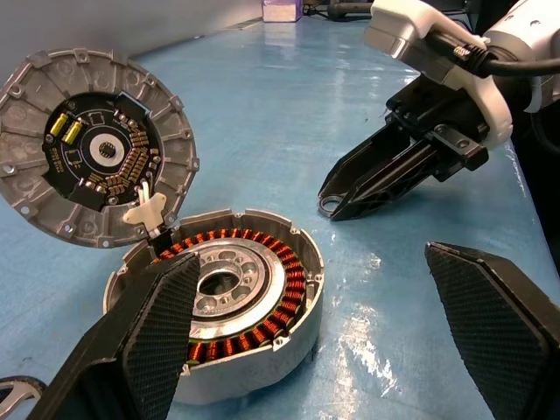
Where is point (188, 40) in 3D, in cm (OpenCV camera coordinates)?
(-20.8, -40.4, 76.7)

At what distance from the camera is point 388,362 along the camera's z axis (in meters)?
0.148

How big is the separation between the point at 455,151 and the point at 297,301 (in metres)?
0.114

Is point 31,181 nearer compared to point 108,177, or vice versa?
point 31,181

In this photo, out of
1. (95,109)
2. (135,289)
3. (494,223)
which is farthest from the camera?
(494,223)

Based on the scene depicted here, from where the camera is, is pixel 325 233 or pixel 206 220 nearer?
pixel 206 220

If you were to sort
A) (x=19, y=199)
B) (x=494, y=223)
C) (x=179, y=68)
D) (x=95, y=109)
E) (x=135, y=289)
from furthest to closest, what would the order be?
(x=179, y=68) → (x=494, y=223) → (x=95, y=109) → (x=19, y=199) → (x=135, y=289)

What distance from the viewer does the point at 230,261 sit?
6.34 inches

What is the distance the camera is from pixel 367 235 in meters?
0.215

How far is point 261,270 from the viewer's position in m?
0.155

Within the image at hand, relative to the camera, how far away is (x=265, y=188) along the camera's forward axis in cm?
26.6

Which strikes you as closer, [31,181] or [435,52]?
[31,181]

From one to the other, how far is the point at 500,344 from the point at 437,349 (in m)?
0.092

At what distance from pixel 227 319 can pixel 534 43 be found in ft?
0.703

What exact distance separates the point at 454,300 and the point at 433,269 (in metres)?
0.014

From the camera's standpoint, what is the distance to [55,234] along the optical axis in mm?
145

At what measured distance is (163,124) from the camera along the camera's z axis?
0.592ft

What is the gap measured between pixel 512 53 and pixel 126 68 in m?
0.206

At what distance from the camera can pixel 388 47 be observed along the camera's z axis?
0.168 m

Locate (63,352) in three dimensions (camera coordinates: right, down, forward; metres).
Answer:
(-0.102, 0.063, 0.160)

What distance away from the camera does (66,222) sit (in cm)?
14.6

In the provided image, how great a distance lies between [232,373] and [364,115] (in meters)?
0.325

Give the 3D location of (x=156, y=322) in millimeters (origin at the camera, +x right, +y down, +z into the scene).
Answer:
(-27, 23, 74)
